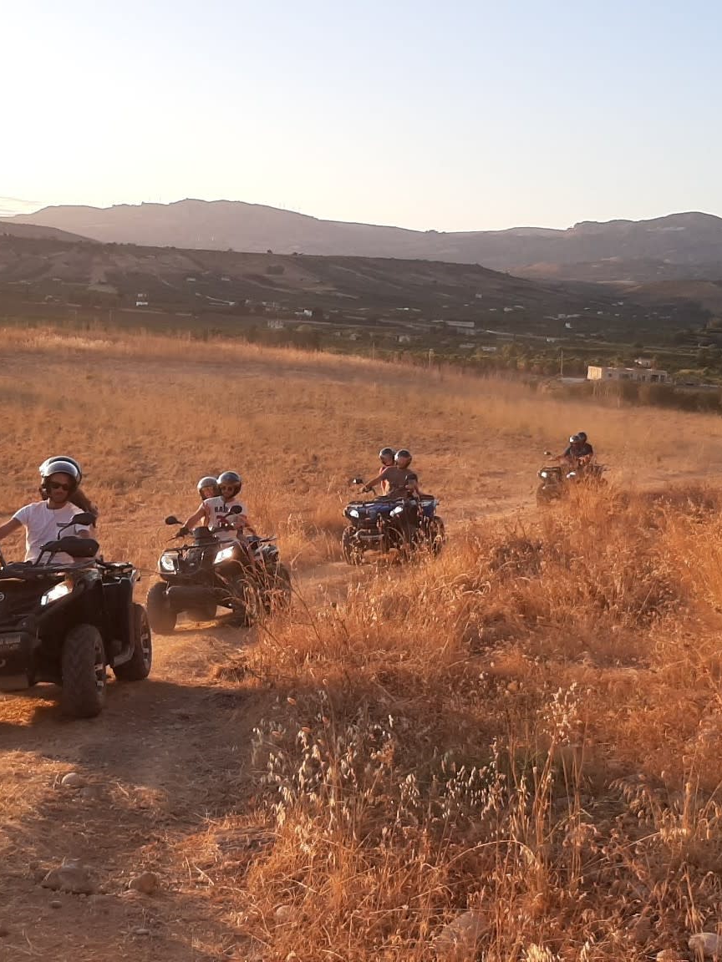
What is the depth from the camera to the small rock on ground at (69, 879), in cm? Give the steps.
Opposite edges: (41, 880), (97, 889)
Actual span across the line of sight ≈ 25.1 cm
Apparent span = √((97 - 41)² + (889 - 880)²) = 57 px
Focal length ≈ 1110 px
Distance from the camera = focal length × actual span / apparent span = 1110 × 25.1 / 57 = 488.8 cm
